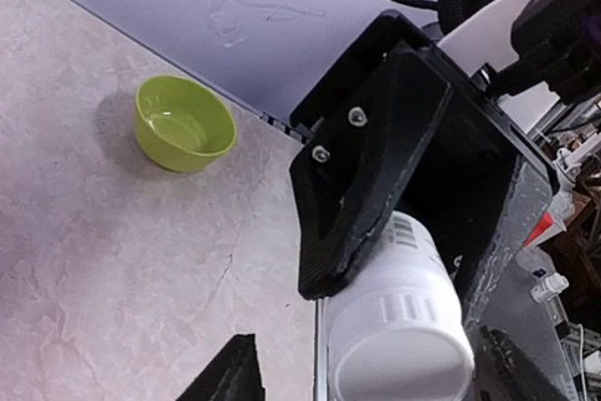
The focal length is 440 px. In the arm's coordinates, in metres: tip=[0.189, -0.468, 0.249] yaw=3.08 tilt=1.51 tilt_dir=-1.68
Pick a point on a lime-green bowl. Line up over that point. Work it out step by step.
Lime-green bowl: pixel (185, 128)
Going straight down, the gripper lands at: (368, 353)
Error right in the picture ≈ -0.074 m
Error up in the picture ≈ 0.339 m
Picture right, in the arm's axes = (cos(yaw), sin(yaw)) = (cos(3.08), sin(3.08)) = (-0.998, 0.062)
Picture up, in the arm's axes = (-sin(yaw), cos(yaw)) = (-0.062, -0.998)
Move = error right × picture right + error up × picture up = -0.074 × (-0.998, 0.062) + 0.339 × (-0.062, -0.998) = (0.053, -0.343) m
Target = tip + move = (0.189, -0.468) + (0.053, -0.343) = (0.242, -0.811) m
Distance to move = √(0.053² + (-0.343)²) = 0.347 m
Lined up before the move (within 0.02 m)? 0.347 ≥ 0.02, so no
